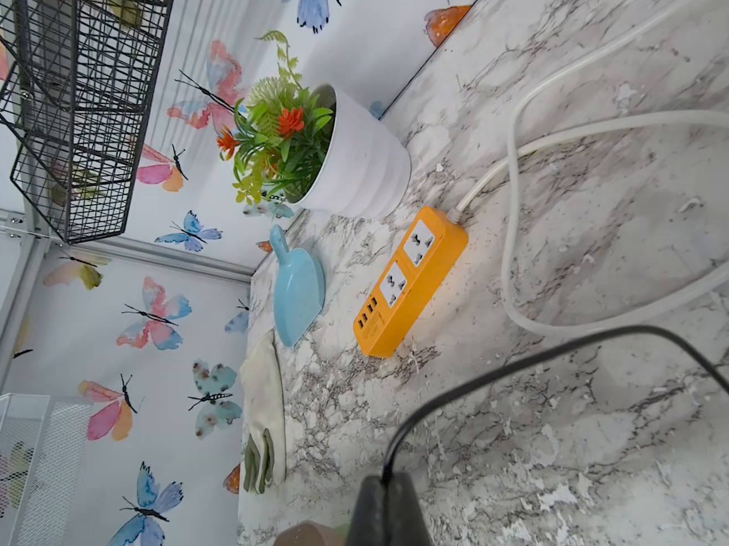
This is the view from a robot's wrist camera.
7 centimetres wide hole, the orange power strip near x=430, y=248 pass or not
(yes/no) Yes.
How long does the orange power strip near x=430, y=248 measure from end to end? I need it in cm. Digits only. 15.5
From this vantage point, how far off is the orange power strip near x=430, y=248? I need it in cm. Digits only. 34.7
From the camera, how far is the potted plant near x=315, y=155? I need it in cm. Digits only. 39.8
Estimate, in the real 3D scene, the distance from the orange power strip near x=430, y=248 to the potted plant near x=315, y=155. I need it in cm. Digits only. 15.9
